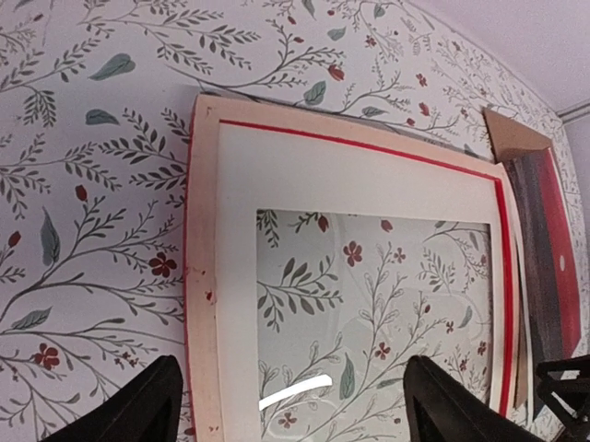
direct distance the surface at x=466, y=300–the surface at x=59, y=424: 0.34 m
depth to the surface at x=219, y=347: 0.17 m
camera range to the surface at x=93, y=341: 0.14 m
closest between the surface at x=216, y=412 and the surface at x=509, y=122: The surface at x=216, y=412
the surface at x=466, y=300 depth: 0.27 m
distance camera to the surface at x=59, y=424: 0.12 m
